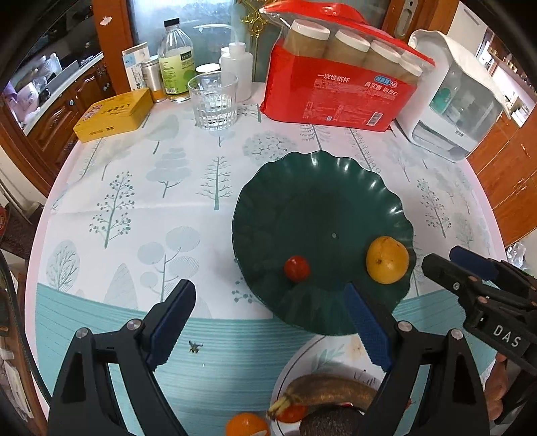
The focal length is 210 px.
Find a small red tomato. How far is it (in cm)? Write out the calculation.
Location: (296, 267)
Edge pixels: (287, 259), (306, 278)
Apparent size = √((306 − 287)² + (278 − 259)²) = 27 px
True size ≈ 2.8 cm
Depth = focal length × true size ÷ apparent size = 210 × 2.8 ÷ 27 = 21.8 cm
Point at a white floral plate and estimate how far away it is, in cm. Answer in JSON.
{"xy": [302, 356], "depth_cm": 19.1}
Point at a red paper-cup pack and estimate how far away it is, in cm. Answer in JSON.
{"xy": [336, 97], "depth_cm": 28.4}
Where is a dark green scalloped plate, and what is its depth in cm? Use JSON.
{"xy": [319, 201], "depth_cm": 26.6}
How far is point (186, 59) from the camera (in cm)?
28.0
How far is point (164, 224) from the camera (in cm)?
24.1
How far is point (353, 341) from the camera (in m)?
0.200
